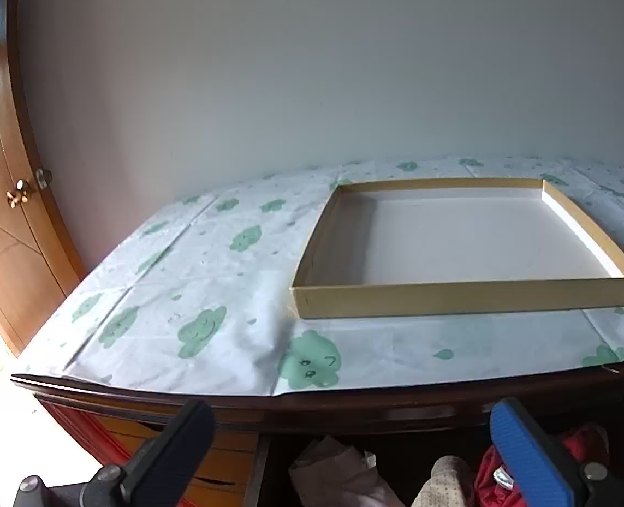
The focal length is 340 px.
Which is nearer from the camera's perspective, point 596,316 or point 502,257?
point 596,316

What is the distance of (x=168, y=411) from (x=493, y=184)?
1.524ft

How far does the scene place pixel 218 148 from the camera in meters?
0.708

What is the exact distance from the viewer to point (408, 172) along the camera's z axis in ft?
1.920

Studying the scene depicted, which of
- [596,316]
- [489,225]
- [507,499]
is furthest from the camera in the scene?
[489,225]

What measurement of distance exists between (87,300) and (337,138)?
0.544 m

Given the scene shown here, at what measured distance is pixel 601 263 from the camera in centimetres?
24.5

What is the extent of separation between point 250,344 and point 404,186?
0.306m

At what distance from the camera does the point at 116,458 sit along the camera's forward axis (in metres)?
0.446

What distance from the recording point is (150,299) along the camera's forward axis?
367mm

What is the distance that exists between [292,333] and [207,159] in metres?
0.585

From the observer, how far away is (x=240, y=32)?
571mm

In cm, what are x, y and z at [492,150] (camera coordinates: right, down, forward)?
(36.9, -23.3, 61.2)

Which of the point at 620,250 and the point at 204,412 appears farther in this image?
the point at 620,250

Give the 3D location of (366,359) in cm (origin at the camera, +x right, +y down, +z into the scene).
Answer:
(3.8, 7.4, 22.3)

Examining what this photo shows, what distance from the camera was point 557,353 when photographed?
0.182m

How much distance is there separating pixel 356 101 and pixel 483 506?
0.671m

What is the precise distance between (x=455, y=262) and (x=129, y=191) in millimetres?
810

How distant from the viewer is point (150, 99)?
66.2cm

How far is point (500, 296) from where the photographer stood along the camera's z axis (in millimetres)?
226

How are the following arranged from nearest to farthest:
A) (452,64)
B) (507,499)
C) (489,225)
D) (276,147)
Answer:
1. (507,499)
2. (489,225)
3. (452,64)
4. (276,147)

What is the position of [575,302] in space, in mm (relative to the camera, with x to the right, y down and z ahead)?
(216, 32, 212)
